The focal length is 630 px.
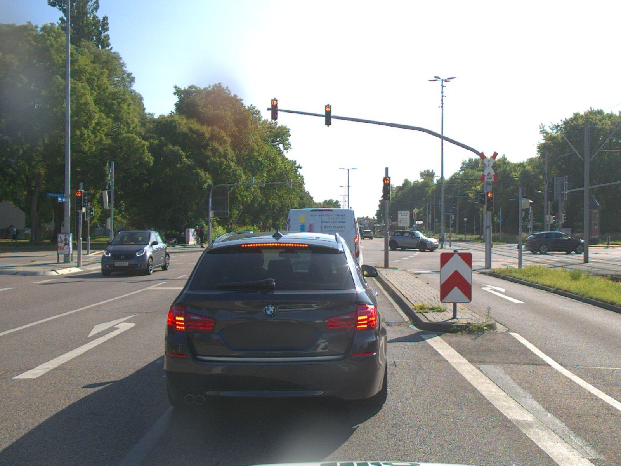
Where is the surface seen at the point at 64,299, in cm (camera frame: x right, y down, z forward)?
(-563, 145, 1461)

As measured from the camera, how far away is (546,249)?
1820 inches

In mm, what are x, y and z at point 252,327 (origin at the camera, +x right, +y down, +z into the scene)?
(-419, 657, 4585)

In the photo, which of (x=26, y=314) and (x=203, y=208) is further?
(x=203, y=208)

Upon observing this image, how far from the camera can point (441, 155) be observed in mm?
54781

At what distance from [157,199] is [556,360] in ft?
174

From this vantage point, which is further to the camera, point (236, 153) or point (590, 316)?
point (236, 153)

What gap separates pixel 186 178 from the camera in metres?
55.2

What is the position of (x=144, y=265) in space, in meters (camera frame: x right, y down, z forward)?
(-5.89, 1.08, 22.57)

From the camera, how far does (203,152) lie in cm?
5812

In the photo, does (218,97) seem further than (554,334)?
Yes

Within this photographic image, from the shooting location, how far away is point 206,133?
193 feet

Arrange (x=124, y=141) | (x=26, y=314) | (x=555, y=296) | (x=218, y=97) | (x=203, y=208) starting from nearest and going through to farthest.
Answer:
(x=26, y=314) < (x=555, y=296) < (x=124, y=141) < (x=203, y=208) < (x=218, y=97)

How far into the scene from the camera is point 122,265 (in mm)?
22699

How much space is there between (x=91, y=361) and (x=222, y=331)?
3571 mm

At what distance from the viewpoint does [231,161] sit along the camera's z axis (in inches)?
2404

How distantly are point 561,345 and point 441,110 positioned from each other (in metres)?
48.4

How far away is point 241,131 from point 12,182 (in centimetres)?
2213

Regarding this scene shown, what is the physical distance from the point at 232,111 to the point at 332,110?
4489cm

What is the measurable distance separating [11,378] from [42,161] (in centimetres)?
5876

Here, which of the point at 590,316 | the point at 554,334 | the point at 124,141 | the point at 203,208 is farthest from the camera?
the point at 203,208

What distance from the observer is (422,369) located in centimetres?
686

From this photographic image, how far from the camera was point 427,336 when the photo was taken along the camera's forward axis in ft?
30.2
